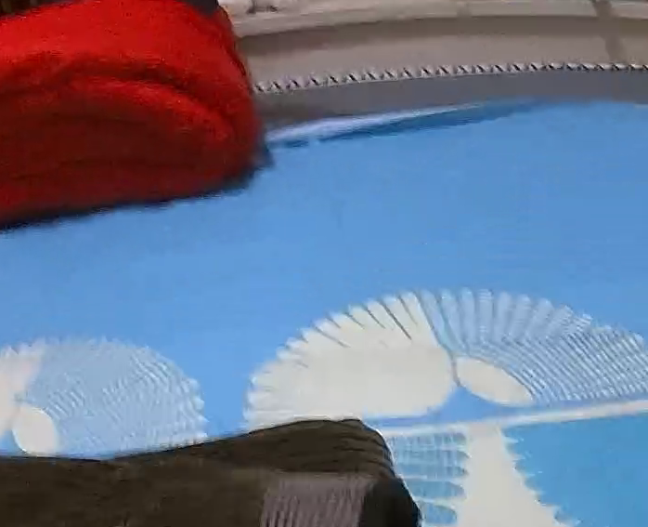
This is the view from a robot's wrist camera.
The depth of the spot at (409, 14) exceeds that of the spot at (289, 343) by 0.67 m.
Seen from the camera, the spot at (525, 9) lies at a depth of 1.14 m.
From the spot at (289, 343) to the spot at (621, 86) it is 0.81 m.
